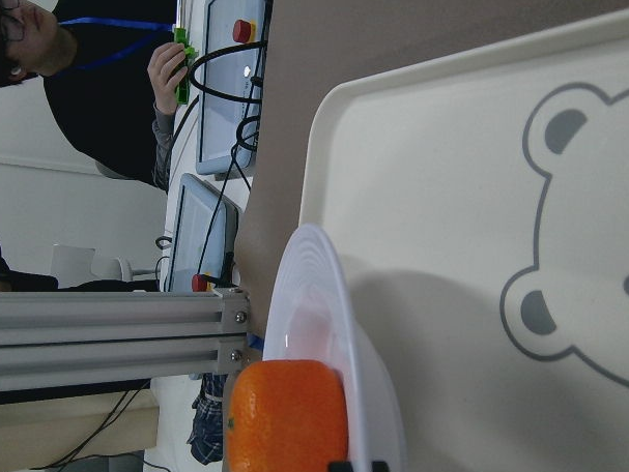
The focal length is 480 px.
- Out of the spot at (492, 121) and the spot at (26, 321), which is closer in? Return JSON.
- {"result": "spot at (492, 121)"}
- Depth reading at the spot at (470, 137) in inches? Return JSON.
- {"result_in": 8.5}
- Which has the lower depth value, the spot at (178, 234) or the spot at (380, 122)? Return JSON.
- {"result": "spot at (380, 122)"}
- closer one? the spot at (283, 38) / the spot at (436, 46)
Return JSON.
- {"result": "spot at (436, 46)"}
